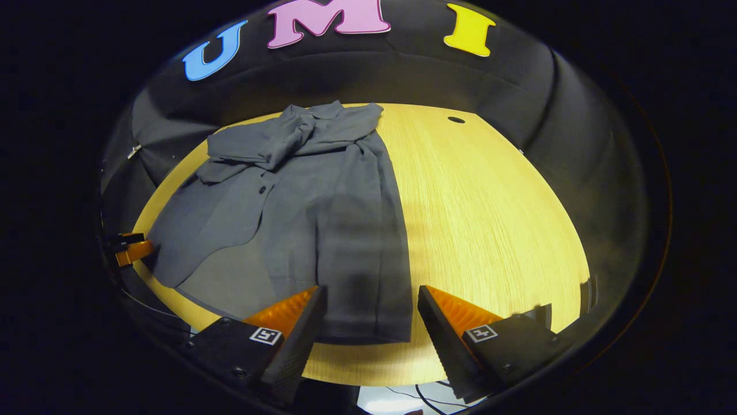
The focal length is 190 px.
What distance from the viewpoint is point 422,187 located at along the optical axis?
0.796 feet

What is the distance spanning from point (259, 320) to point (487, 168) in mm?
382

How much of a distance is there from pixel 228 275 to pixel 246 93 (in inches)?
27.06

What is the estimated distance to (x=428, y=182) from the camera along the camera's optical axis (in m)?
0.25

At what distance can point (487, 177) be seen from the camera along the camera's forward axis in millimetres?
259

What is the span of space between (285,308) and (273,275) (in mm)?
75

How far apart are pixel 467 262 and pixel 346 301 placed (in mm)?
127

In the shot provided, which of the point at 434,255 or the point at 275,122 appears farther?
the point at 275,122

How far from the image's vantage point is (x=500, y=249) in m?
0.17

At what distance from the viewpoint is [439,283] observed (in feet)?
0.50

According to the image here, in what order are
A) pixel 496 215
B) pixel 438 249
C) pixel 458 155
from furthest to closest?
pixel 458 155, pixel 496 215, pixel 438 249

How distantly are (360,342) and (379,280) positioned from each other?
6.7 centimetres

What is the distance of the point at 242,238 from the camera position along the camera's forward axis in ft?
0.62

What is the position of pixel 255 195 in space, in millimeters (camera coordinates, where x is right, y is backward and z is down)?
(-171, -238, -28)

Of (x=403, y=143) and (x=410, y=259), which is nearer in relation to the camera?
(x=410, y=259)

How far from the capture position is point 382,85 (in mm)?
459

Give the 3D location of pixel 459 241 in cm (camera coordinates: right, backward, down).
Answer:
(9.8, -18.3, 3.6)

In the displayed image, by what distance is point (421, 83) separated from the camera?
1.434ft

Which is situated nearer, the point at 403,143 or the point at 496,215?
the point at 496,215

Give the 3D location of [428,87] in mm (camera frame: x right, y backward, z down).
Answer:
(192, -449, -462)

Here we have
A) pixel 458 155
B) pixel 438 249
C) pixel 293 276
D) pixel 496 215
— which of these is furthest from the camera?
pixel 458 155

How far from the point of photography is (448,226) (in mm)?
198

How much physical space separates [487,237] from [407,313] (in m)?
0.14
